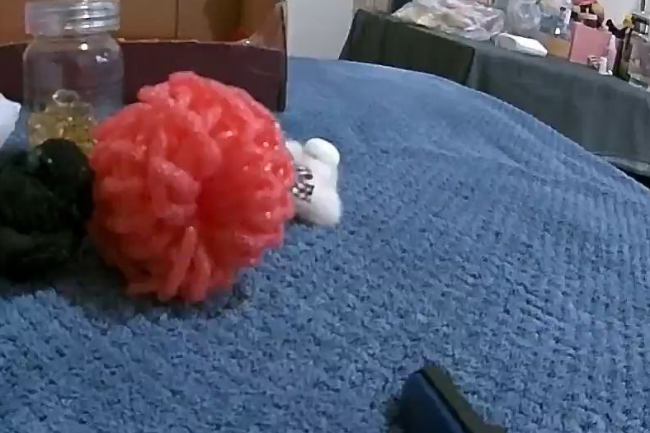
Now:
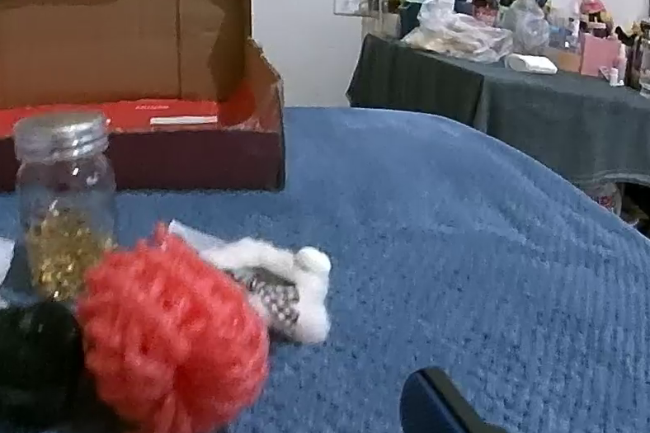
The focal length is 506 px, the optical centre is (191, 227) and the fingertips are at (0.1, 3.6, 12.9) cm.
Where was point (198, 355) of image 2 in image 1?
[227, 169]
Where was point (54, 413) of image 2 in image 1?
[58, 260]
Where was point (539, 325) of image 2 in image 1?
[547, 232]
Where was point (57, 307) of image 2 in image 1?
[67, 146]
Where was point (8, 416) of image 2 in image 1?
[4, 266]
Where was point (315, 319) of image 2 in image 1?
[328, 200]
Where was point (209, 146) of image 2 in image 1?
[213, 61]
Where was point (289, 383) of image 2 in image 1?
[305, 255]
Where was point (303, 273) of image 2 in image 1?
[313, 160]
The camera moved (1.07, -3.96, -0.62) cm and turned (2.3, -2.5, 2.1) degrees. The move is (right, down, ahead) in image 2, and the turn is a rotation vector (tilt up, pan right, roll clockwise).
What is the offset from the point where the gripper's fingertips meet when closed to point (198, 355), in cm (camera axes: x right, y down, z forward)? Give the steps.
In image 1: (227, 169)
Lens distortion: small
Without the rotation = (227, 169) rotated by (-2.3, 2.5, -2.1) degrees = (247, 188)
Shift in y = 188 - 355 = -167 px
Pixels from centre = 188 - 227 = -39 px
Depth = (focal length × move down - pixels from centre × move ahead) / shift = (506 × (-3.96) - (-39) × (-0.62)) / (-167) = (-2003.76 - 24.18) / (-167) = -2027.94 / (-167) = 12.1 cm
Right of the camera = (x - centre x) × depth / focal length = (198 - 191) × 12.1 / 506 = 0.2 cm
Down from the camera = (y - centre y) × depth / focal length = (355 - 227) × 12.1 / 506 = 3.1 cm
From the fingertips = (right, down, depth) - fingertips = (0.2, 3.1, 12.1) - (0.1, 3.6, 12.9) = (0.1, -0.5, -0.8) cm
Between the fingers? yes
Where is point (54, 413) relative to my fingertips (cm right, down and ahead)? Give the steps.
In image 1: (58, 260)
Lens distortion: too large to triangulate
Estimated depth ≈ 14.4 cm
Right of the camera ≈ -4.2 cm
Down from the camera ≈ 5.7 cm
From the fingertips = (right, down, depth) - fingertips = (-4.2, 5.7, 14.4) - (0.1, 3.6, 12.9) = (-4.3, 2.1, 1.5) cm
Between the fingers? no
